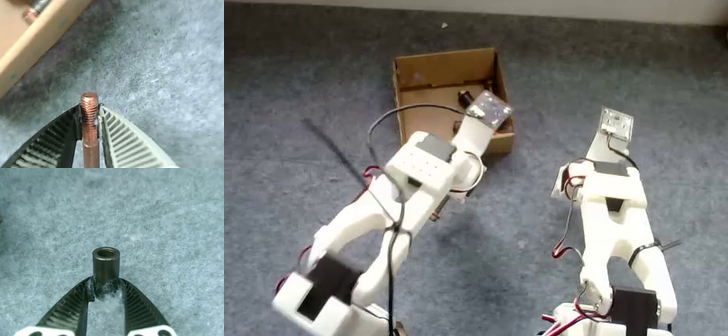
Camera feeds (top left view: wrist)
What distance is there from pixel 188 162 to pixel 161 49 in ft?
0.28

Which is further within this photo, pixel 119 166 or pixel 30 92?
pixel 30 92

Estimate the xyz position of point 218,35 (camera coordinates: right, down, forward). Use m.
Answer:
(0.070, -0.032, 0.150)

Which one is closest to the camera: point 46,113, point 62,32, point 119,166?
point 119,166

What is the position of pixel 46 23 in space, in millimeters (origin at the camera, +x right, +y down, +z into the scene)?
(-30, -28, 101)

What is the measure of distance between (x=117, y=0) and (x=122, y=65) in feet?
0.14

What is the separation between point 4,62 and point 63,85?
0.06m

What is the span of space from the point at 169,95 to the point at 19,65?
101 mm

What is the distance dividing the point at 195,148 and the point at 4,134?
5.65 inches

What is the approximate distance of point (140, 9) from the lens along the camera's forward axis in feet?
0.48

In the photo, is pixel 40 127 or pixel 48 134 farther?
pixel 40 127

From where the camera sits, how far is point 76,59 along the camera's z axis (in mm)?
155

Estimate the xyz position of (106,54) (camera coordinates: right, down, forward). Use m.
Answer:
(-0.004, -0.021, 0.154)

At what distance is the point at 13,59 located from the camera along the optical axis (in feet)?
0.34

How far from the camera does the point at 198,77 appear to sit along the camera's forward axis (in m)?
0.16

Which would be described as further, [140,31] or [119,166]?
[140,31]

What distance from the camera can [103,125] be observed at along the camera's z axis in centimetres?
11.3

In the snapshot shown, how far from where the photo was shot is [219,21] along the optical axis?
14.8 centimetres

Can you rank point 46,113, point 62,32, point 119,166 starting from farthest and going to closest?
point 46,113 > point 62,32 > point 119,166

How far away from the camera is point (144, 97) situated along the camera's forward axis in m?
0.16

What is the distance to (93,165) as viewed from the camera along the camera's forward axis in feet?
0.42

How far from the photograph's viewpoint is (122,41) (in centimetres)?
15.2

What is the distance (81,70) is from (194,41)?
0.08 metres
